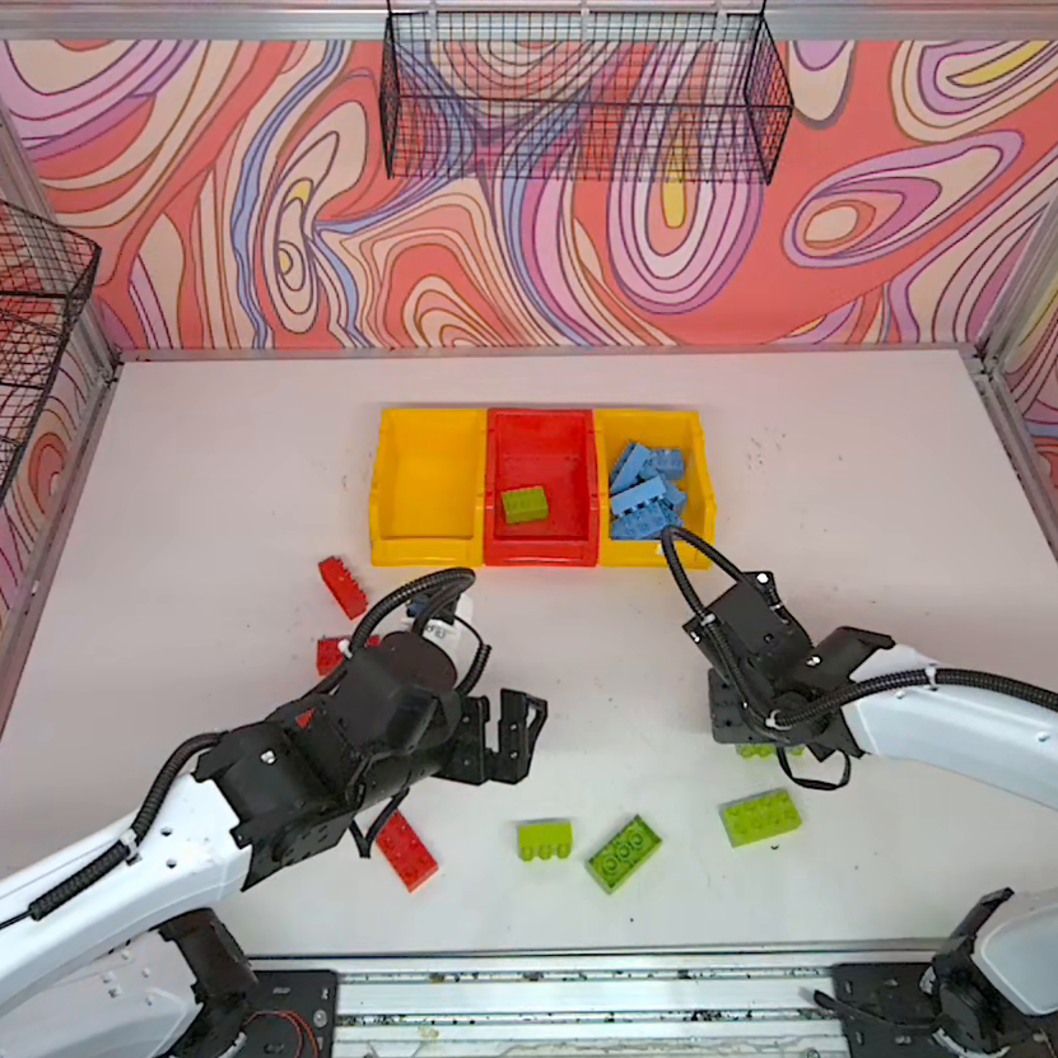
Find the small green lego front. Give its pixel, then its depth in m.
(534, 842), 0.819 m
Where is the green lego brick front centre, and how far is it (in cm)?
(630, 851), 81.8 cm
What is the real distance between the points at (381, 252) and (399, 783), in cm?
71.7
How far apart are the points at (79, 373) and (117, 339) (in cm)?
6.8
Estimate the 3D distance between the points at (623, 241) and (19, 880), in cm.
92.9
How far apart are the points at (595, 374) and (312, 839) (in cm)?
83.3
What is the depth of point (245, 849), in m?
0.526
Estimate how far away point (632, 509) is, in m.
1.032
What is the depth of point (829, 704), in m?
0.626
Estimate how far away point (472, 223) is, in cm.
114.8
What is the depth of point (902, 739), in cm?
59.5
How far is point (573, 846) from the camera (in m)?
0.832
